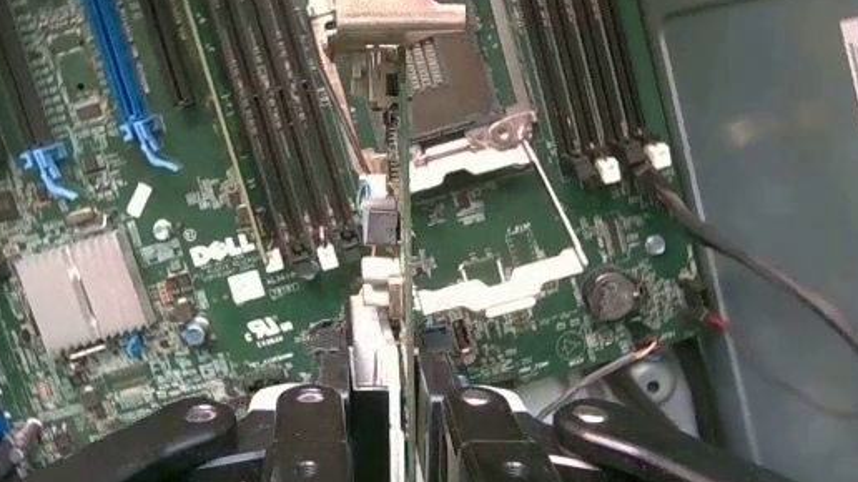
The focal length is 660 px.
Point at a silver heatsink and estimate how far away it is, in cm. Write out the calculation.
Location: (85, 295)
Edge pixels: (31, 308), (137, 274)
Span in pixels = sqrt((137 - 31)**2 + (308 - 274)**2) = 111 px
Actual span ~ 4.5 cm
Depth = focal length * actual span / span in pixels = 660 * 4.5 / 111 = 26.8 cm
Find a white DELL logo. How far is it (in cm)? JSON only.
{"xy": [240, 245], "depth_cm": 27.2}
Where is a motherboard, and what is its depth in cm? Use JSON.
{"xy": [230, 50], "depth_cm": 25.8}
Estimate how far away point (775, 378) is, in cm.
24.5
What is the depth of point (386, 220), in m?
0.147
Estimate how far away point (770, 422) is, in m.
0.258
